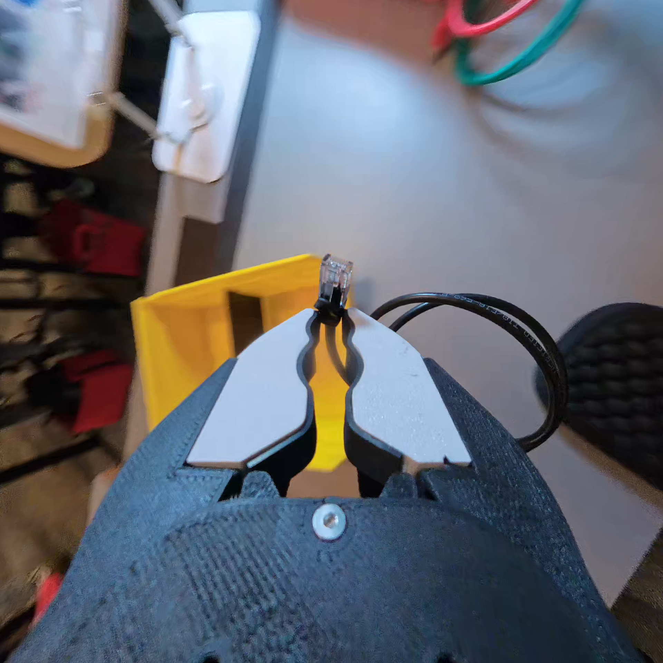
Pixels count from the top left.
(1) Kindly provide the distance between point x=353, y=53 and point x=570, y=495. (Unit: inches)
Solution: 21.5 inches
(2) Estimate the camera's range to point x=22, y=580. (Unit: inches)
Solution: 98.7 inches
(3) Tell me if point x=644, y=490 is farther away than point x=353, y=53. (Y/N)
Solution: N
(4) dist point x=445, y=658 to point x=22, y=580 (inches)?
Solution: 170.7 inches
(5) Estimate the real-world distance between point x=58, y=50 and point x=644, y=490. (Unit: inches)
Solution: 27.5 inches
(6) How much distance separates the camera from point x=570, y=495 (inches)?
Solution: 11.0 inches
